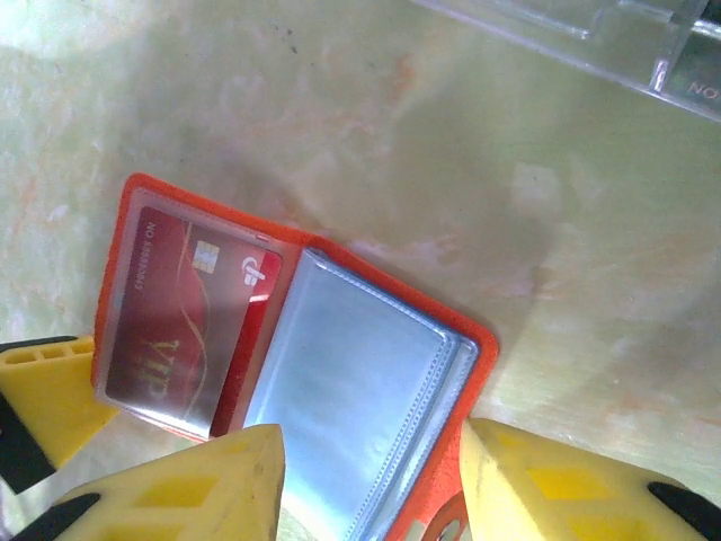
> Which answer, right or left, is the mistaken side of the gripper where the red card at (x=198, y=278) sits in the camera view?
right
> Taking min over x of the image's centre point and the white logo at (x=206, y=253), which would be picked, the object or the centre?
the object
> As seen from the camera, a string stretched from the white logo at (x=206, y=253) to the gripper would run in which direction, right or left?
right
> Should a planner that only sees the left half of the picture be able to grasp the red card at (x=198, y=278)?
yes
